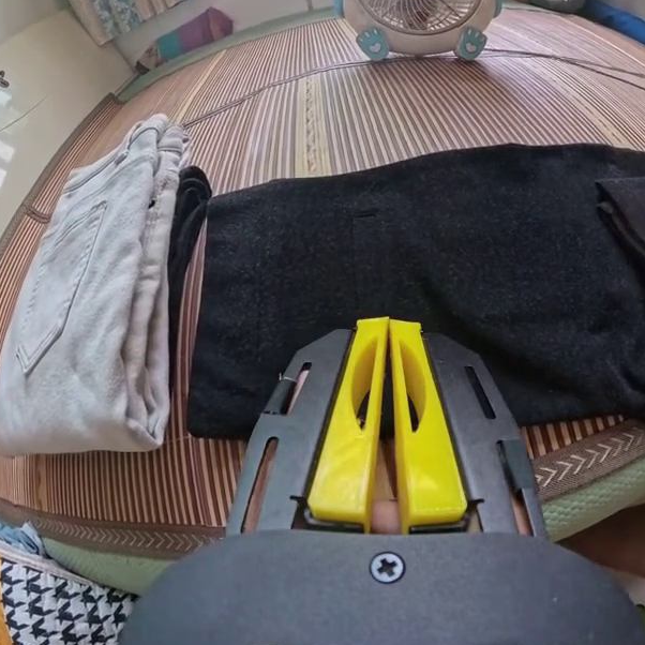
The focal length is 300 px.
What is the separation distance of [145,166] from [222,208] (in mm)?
94

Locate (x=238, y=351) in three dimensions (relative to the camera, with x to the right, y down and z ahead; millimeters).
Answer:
(-70, 23, 248)

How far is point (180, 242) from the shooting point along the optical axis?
0.342 meters

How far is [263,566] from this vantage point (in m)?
0.048

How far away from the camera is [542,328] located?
204 millimetres

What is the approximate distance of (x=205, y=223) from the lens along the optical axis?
37.4cm

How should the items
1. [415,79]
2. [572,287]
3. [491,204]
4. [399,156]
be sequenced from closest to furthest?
[572,287] < [491,204] < [399,156] < [415,79]

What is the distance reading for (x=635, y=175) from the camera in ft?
0.741

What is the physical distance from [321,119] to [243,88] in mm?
369

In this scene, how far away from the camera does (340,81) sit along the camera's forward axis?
1.575 ft

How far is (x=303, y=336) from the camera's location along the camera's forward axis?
0.812 ft

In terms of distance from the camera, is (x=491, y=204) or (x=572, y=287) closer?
(x=572, y=287)

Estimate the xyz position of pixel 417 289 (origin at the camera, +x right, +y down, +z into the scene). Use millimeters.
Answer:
(80, -29, 249)

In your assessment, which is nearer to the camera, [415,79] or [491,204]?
[491,204]

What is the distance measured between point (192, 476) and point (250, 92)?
0.732 metres

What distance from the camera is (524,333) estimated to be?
20.7 cm

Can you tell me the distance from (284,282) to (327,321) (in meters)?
0.054

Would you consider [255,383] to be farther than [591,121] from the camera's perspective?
No

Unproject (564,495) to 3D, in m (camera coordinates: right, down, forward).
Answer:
(0.193, 0.146, 0.169)

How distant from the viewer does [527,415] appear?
0.626 ft

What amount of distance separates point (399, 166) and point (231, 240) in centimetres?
19.3

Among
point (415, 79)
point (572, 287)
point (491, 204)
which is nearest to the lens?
point (572, 287)

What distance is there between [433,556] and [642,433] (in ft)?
0.942
